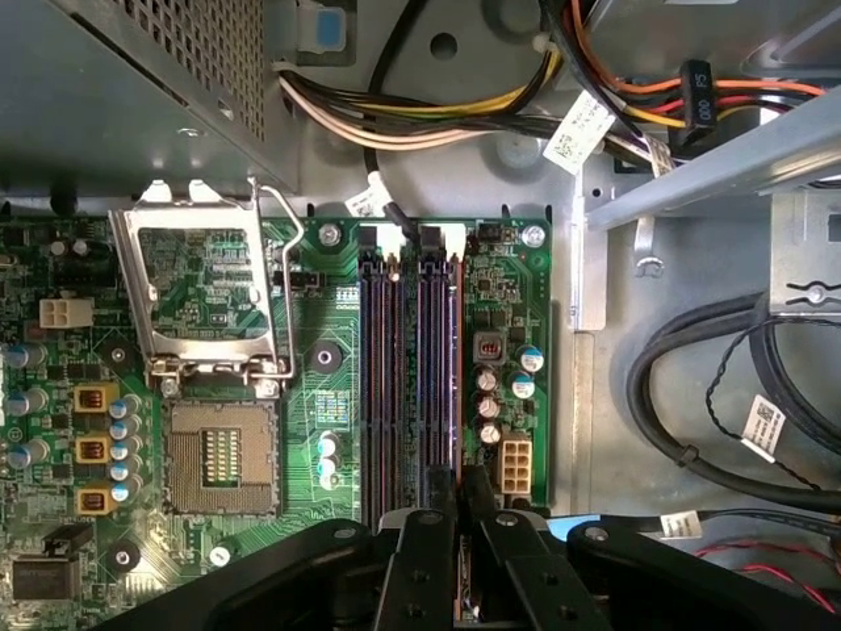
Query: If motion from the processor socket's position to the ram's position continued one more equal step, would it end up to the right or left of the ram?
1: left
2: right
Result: 2
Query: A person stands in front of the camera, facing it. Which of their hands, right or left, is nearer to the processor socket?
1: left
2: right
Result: 2
